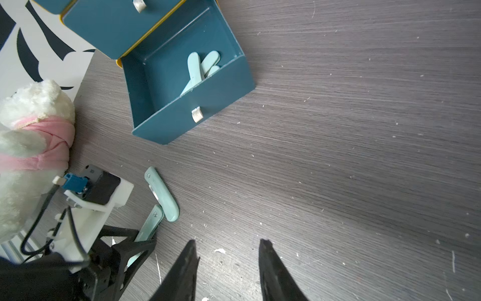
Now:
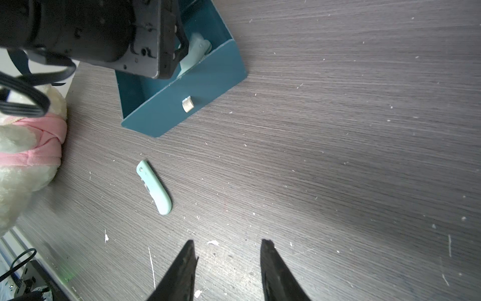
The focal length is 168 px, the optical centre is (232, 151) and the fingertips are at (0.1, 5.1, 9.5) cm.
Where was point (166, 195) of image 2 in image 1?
[173, 202]
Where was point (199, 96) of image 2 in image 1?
[208, 106]
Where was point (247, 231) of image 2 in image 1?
[254, 241]
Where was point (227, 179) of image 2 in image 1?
[234, 188]
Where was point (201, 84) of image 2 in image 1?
[211, 95]
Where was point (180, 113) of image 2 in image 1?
[189, 122]
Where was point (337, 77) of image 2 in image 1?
[344, 92]
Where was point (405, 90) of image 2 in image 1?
[411, 107]
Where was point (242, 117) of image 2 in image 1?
[250, 128]
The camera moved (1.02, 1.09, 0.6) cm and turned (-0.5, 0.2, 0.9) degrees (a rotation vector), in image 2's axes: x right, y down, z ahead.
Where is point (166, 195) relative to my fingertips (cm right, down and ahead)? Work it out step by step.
Match in image 1: (173, 202)
Lens distortion: small
With the camera's turn undone = (173, 202) rotated by (0.5, -0.2, -0.9) degrees = (173, 201)
Parallax in x = 173 - 166 = 7 px, too small to triangulate
Estimated depth ≈ 25.6 cm
Right of the camera ≈ -10.1 cm
Down from the camera ≈ 6.3 cm
Offset = (right, down, depth) - fingertips = (-10.1, 6.3, 25.6) - (0.1, 5.1, 9.5) = (-10.2, 1.2, 16.1) cm
Is that point where the fingertips would close? no
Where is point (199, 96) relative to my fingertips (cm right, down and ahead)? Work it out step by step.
Match in image 1: (208, 106)
Lens distortion: small
With the camera's turn undone = (208, 106) rotated by (0.5, -0.2, -0.9) degrees = (207, 105)
Parallax in y = 105 - 96 = 9 px, too small to triangulate
Estimated depth ≈ 24.6 cm
Right of the camera ≈ -4.9 cm
Down from the camera ≈ -7.5 cm
Offset = (right, down, depth) - fingertips = (-4.9, -7.5, 24.6) - (0.1, 5.1, 9.5) = (-5.0, -12.6, 15.1) cm
Is that point where the fingertips would close? no
